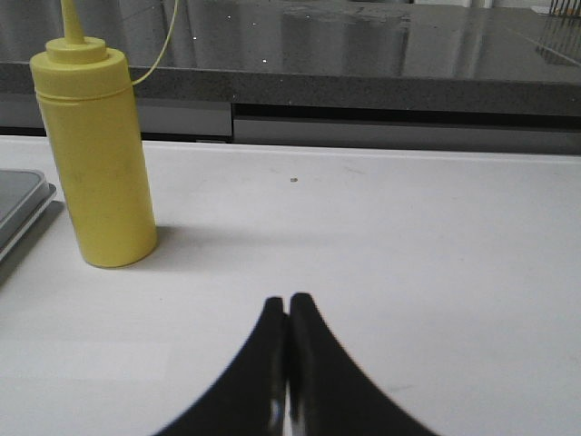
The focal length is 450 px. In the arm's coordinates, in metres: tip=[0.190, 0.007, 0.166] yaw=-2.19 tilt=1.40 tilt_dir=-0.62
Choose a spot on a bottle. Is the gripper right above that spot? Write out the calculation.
Bottle: at (85, 97)
Going straight down, the gripper lands: below the image
Gap right in the image ≈ -0.132 m
Gap up in the image ≈ 0.201 m
Image right, in the arm's axes = (cos(yaw), sin(yaw)) = (cos(-2.19), sin(-2.19)) = (-0.580, -0.814)
Image up, in the arm's axes = (-sin(yaw), cos(yaw)) = (0.814, -0.580)
Move = gap right * image right + gap up * image up = -0.132 * (-0.580, -0.814) + 0.201 * (0.814, -0.580) = (0.240, -0.009) m
Goal = tip + move = (0.190, 0.007) + (0.240, -0.009) = (0.430, -0.002) m
Length of the move = sqrt(0.240^2 + (-0.009)^2) = 0.240 m
Lined up (within 0.02 m)? 0.240 >= 0.02, so no
